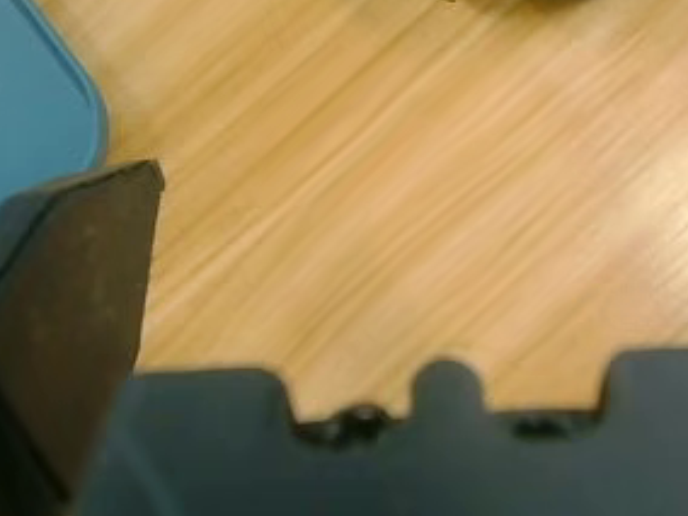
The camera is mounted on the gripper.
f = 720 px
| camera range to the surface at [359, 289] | 25 cm. |
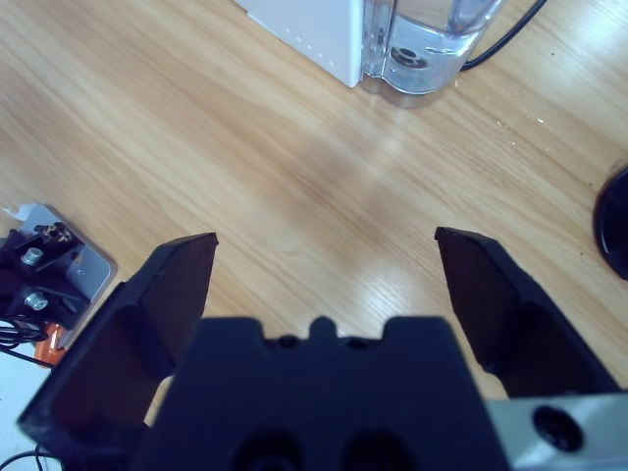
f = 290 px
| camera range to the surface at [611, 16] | 24 cm. |
